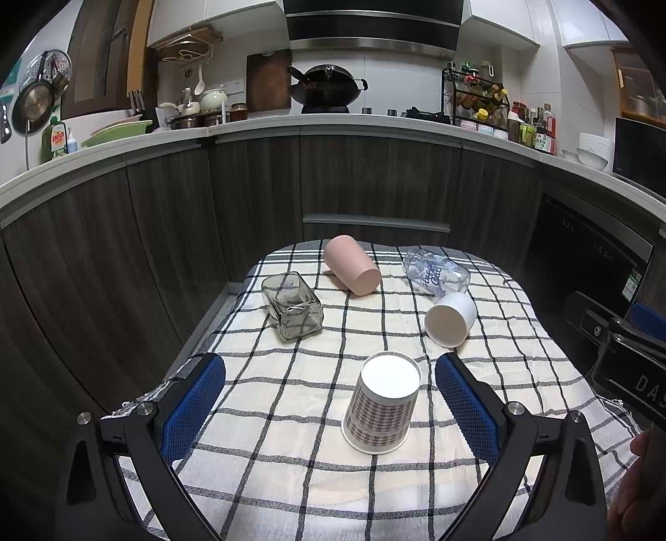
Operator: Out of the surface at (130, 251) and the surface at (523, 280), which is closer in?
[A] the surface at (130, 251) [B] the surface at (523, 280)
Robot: A
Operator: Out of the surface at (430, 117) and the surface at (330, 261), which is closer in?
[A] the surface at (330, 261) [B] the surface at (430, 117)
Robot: A
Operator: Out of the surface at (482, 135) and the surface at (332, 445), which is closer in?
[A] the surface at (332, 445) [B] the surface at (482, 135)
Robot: A
